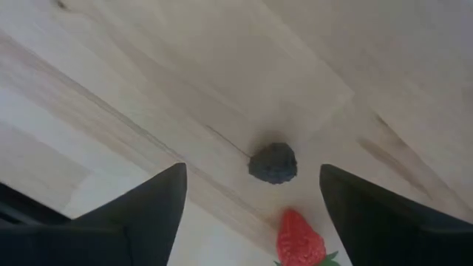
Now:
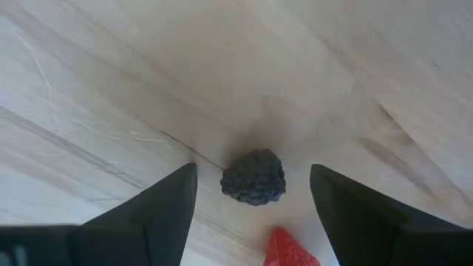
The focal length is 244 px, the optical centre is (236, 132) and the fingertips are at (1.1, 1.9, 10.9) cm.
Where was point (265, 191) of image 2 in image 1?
[280, 171]
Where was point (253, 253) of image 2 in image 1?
[268, 227]
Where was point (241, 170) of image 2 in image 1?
[263, 157]
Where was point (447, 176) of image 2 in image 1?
[439, 177]
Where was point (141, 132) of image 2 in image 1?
[192, 125]
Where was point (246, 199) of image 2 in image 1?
[266, 178]
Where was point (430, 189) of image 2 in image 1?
[424, 187]
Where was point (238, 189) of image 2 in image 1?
[260, 169]
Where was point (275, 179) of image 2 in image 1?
[289, 164]
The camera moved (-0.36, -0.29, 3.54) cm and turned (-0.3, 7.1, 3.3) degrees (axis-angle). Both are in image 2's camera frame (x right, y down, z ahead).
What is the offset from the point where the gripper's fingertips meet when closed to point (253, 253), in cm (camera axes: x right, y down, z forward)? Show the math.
In image 1: (268, 227)
Lens distortion: small
Corrected for the turn = (268, 227) rotated by (0.3, -7.1, -3.3) degrees = (243, 223)
Parallax in y = 223 - 253 = -30 px
Pixels from centre = 223 - 132 = 91 px
Depth = (focal length × move down - pixels from centre × move ahead) / parallax = (244 × (-0.29) - 91 × 3.54) / (-30) = (-70.76 - 322.14) / (-30) = -392.9 / (-30) = 13.1 cm
Right of the camera = (x - centre x) × depth / focal length = (253 - 236) × 13.1 / 244 = 0.9 cm
Down from the camera = (y - centre y) × depth / focal length = (253 - 132) × 13.1 / 244 = 6.5 cm
Offset = (right, down, depth) - fingertips = (0.9, 6.5, 13.1) - (1.1, 1.9, 10.9) = (-0.2, 4.6, 2.2) cm
Between the fingers? no
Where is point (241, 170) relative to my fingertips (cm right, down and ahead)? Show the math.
In image 1: (263, 157)
Lens distortion: small, but there's too little parallax to triangulate reliably
Depth ≈ 10.2 cm
Right of the camera = (x - centre x) × depth / focal length = (241 - 236) × 10.2 / 244 = 0.2 cm
Down from the camera = (y - centre y) × depth / focal length = (170 - 132) × 10.2 / 244 = 1.6 cm
Offset = (right, down, depth) - fingertips = (0.2, 1.6, 10.2) - (1.1, 1.9, 10.9) = (-0.9, -0.3, -0.7) cm
Between the fingers? yes
